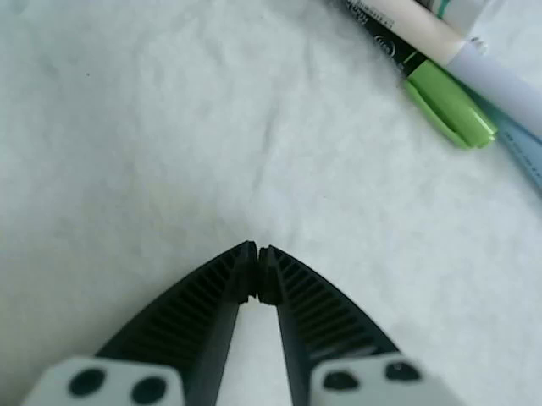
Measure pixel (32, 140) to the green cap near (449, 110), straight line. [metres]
0.156
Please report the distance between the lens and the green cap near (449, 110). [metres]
0.143
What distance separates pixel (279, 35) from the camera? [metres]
0.155
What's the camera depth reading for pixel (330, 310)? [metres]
0.100
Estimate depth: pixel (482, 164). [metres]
0.153
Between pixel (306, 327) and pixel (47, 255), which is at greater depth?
pixel (47, 255)
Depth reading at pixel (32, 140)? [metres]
0.143
